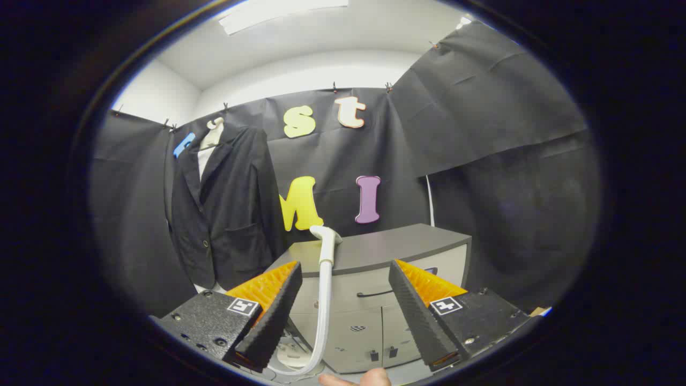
**Can you measure the worktop at <386, 246> to the steamer at <325, 252> (centimeters)? No need to be exact.**
about 17 cm

**The steamer at <325, 252> is less than 80 cm from camera, true? True or false?**
true

**How far into the scene is the point at <362, 233>, counting from the camera (centimeters)? No need to be exact.**
about 97 cm

**Please tell me whether the point at <334, 294> or the worktop at <386, 246> is farther from the camera.**
the worktop at <386, 246>

**The point at <360, 196> and the point at <217, 139>: which one is nearer to the camera?**
the point at <217, 139>

